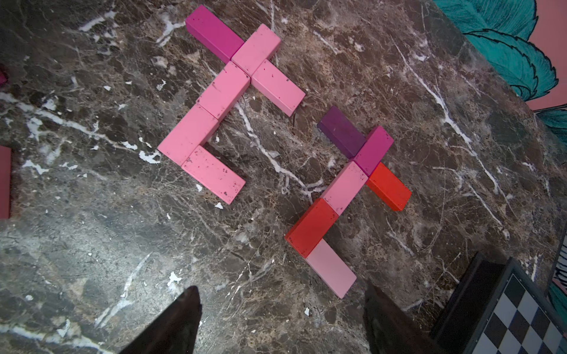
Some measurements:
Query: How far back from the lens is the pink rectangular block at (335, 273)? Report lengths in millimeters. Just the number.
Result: 225
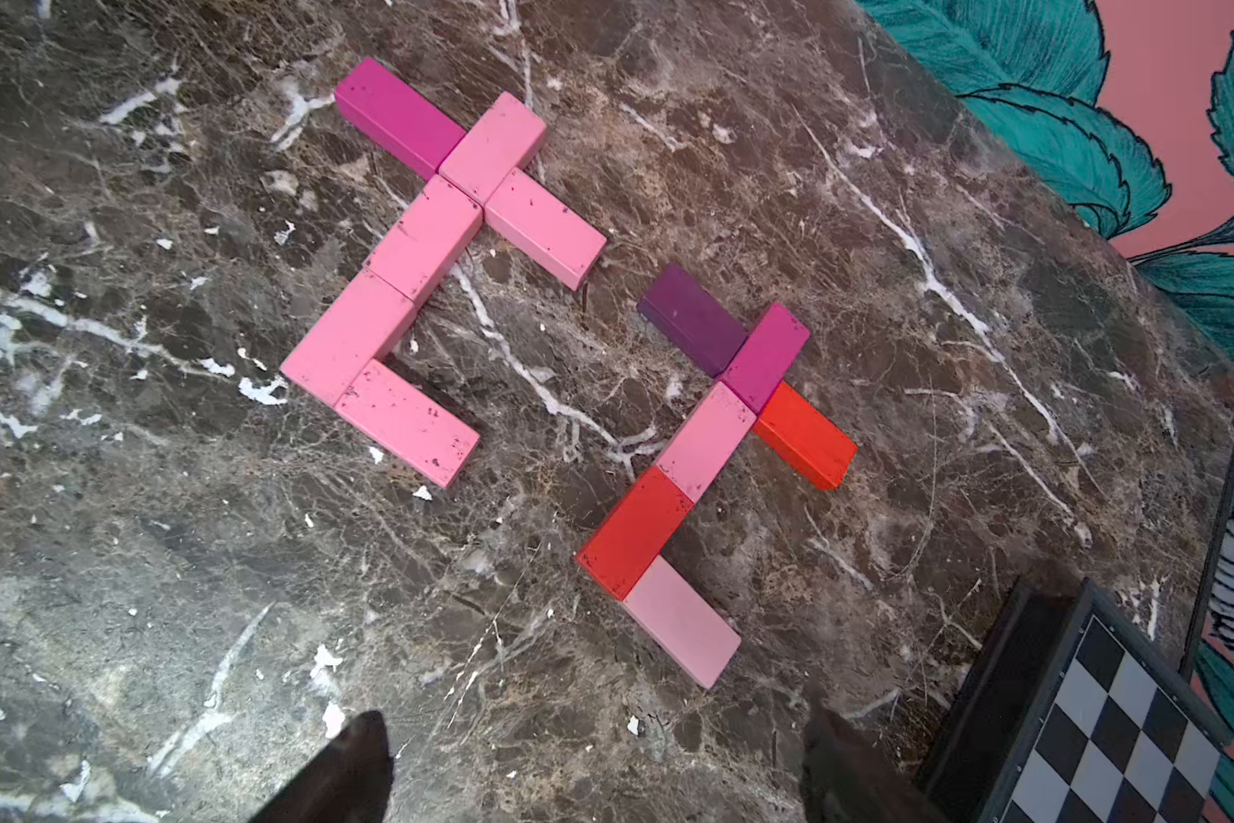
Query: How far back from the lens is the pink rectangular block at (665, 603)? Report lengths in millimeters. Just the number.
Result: 247
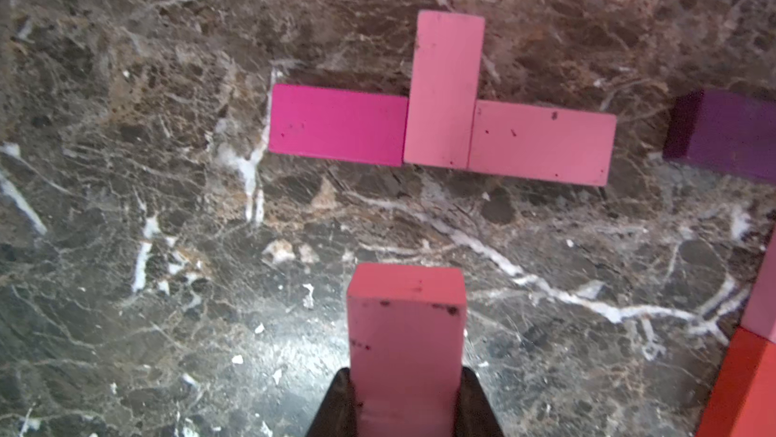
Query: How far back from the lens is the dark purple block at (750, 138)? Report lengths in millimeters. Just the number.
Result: 136
